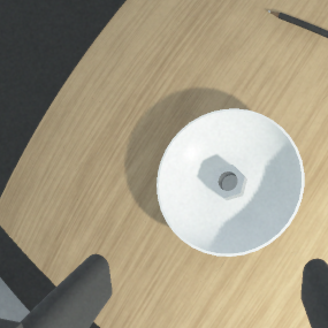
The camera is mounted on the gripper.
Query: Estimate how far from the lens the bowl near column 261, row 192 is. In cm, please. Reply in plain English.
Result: Somewhere near 41.2 cm.
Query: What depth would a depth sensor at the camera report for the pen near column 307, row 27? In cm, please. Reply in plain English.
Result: About 43.9 cm.
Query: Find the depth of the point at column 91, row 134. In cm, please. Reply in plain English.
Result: It's about 54.3 cm away.
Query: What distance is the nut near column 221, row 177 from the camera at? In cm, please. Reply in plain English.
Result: The nut near column 221, row 177 sits about 42.6 cm away.
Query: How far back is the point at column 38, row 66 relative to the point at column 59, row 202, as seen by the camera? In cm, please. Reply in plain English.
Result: Something like 133.4 cm.
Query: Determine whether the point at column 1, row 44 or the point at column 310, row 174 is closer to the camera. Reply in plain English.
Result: Looks like the point at column 310, row 174.
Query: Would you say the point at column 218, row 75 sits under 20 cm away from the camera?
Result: no
